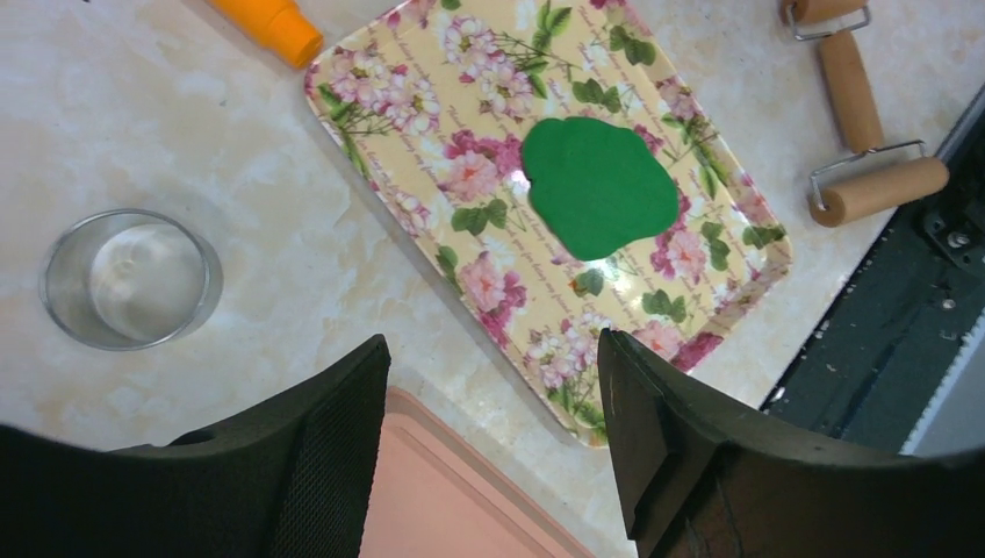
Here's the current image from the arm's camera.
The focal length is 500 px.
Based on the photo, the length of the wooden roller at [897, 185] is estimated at eleven centimetres.
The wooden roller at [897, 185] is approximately three centimetres in width.
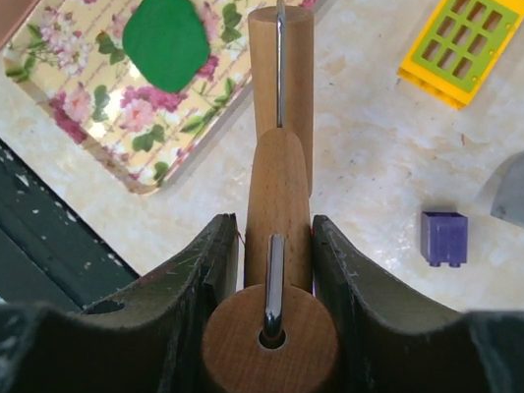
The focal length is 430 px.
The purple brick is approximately four centimetres in width.
